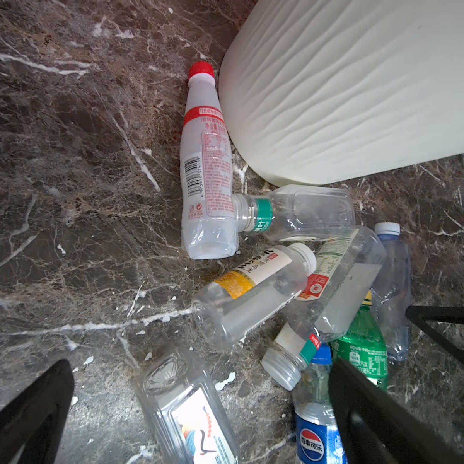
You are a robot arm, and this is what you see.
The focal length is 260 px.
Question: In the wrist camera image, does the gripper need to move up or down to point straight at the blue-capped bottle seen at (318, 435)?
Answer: down

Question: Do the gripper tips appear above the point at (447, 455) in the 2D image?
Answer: yes

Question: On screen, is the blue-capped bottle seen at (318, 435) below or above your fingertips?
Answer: below

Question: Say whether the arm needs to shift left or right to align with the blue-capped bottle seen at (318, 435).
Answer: right

